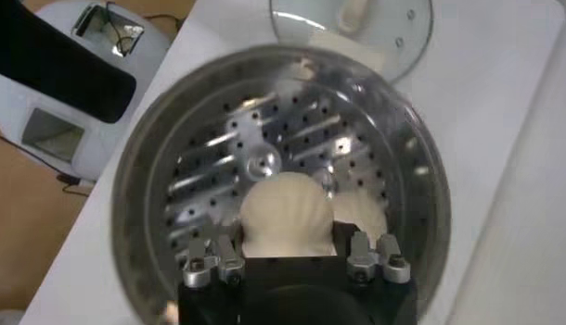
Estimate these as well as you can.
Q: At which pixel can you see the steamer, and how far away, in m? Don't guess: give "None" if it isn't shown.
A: <130, 202>, 0.271 metres
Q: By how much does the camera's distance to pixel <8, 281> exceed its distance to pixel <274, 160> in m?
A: 0.786 metres.
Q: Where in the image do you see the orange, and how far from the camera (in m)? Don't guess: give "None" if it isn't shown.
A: None
